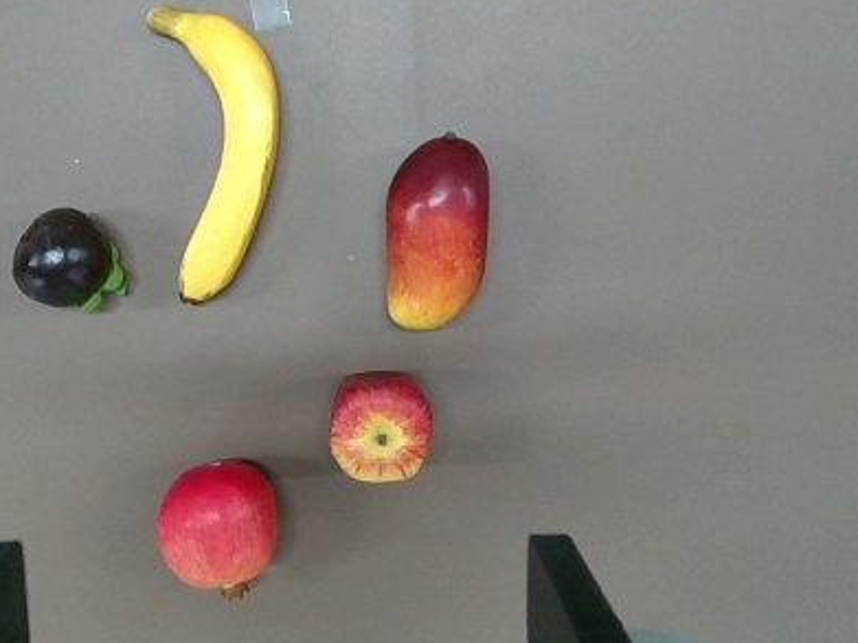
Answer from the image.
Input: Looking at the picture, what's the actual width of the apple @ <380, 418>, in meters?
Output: around 0.061 meters
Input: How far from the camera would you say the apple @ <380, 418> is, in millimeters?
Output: around 512 millimeters
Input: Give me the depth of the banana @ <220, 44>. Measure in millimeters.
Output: around 525 millimeters
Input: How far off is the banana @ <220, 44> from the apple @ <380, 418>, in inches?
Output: around 9.8 inches
